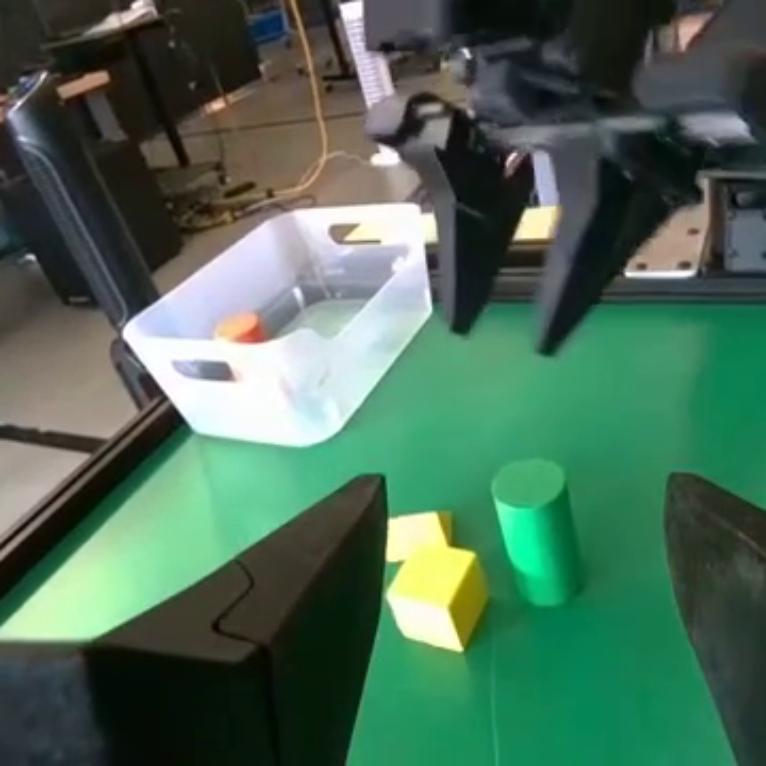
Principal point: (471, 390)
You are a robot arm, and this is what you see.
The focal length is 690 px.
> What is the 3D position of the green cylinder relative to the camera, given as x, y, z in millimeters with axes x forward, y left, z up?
269, -23, -39
